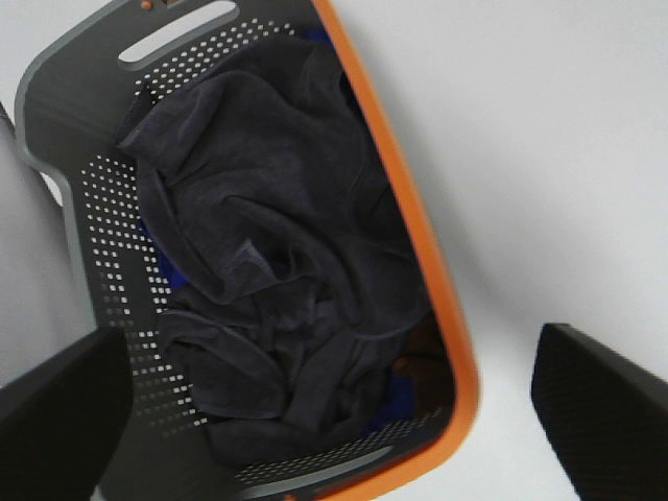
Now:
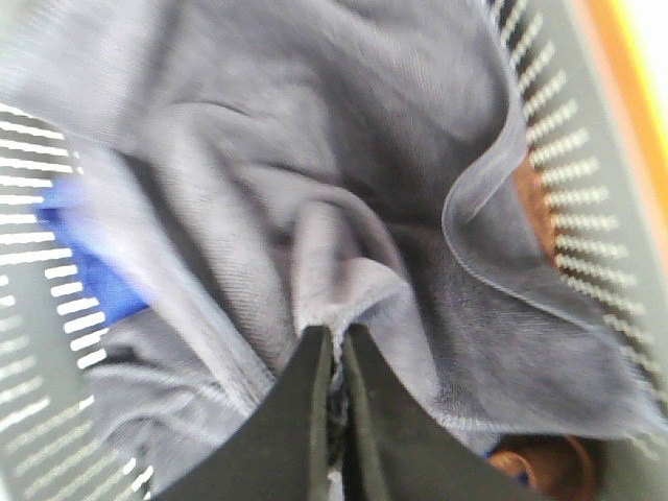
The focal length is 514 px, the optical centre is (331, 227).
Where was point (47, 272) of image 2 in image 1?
[145, 258]
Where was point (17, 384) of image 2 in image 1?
[121, 308]
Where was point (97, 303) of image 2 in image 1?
[169, 280]
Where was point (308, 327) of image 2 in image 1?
moved
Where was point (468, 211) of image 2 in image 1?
[361, 206]
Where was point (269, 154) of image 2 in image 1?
[266, 187]
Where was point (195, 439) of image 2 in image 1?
[219, 359]
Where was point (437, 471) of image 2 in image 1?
on the gripper
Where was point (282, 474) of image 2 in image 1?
on the gripper
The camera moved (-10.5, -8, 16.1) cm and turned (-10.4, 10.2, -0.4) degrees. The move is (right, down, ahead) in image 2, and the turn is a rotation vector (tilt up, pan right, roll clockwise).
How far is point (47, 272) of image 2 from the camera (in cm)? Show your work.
Match in image 1: (145, 258)
Lens distortion: small
With the camera's turn undone = (145, 258) rotated by (10.4, -10.2, 0.4) degrees = (31, 161)
Shift in y = 161 - 272 = -111 px
Pixels from centre = 161 - 227 = -66 px
Depth = (focal length × move down - pixels from centre × move ahead) / shift = (514 × (-8) - (-66) × 16.1) / (-111) = (-4112 - (-1062.6)) / (-111) = -3049.4 / (-111) = 27.5 cm
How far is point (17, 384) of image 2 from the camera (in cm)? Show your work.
Match in image 1: (121, 308)
Lens distortion: small
With the camera's turn undone = (121, 308) rotated by (10.4, -10.2, 0.4) degrees = (8, 215)
Shift in y = 215 - 384 = -169 px
Pixels from centre = 215 - 227 = -12 px
Depth = (focal length × move down - pixels from centre × move ahead) / shift = (514 × (-8) - (-12) × 16.1) / (-169) = (-4112 - (-193.2)) / (-169) = -3918.8 / (-169) = 23.2 cm
